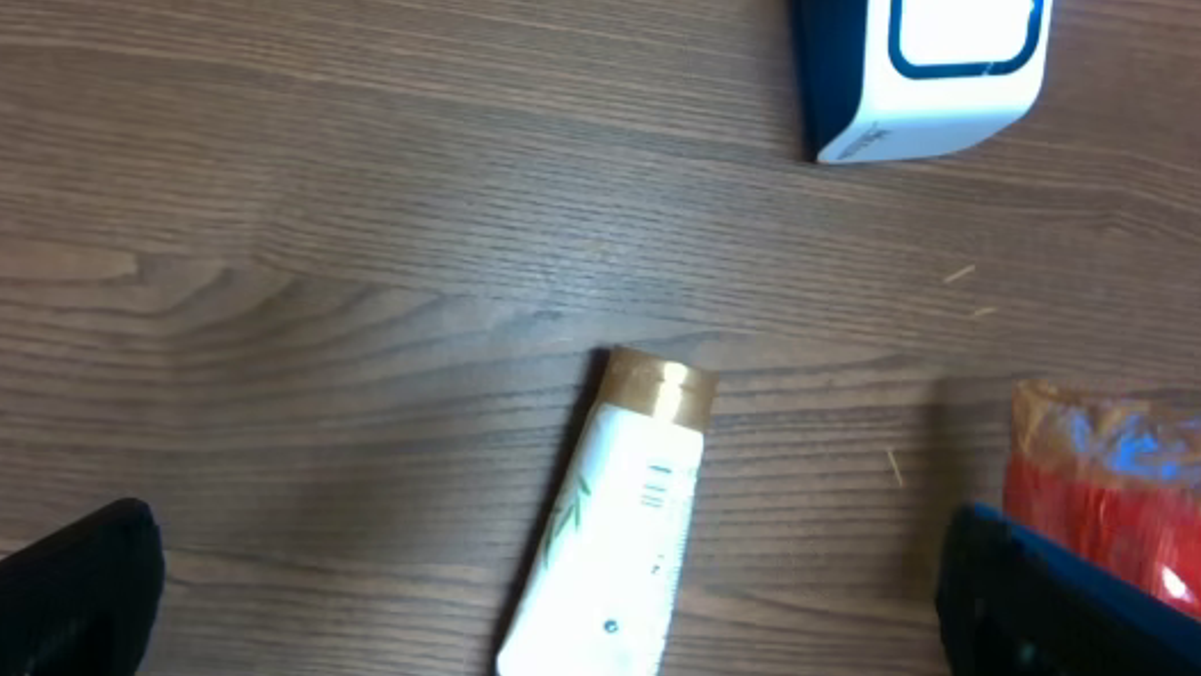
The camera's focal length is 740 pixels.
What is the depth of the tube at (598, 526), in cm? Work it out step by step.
Physical size ≈ 5.8 cm
Edge pixels: (550, 515), (684, 546)
Size in pixels = sqrt((684 - 550)^2 + (546 - 515)^2) = 138 px
Distance = focal length * physical size / size in pixels = 740 * 5.8 / 138 = 31.1 cm
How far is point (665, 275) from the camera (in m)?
0.358
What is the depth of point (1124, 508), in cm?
27.6
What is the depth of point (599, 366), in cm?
34.9
